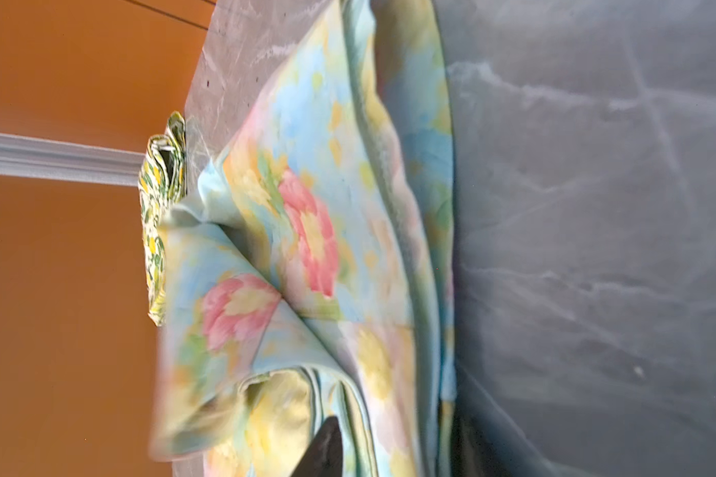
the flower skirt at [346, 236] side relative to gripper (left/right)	Left.
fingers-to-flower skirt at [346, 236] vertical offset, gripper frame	1.4 inches up.
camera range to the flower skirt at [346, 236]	4.6 inches.
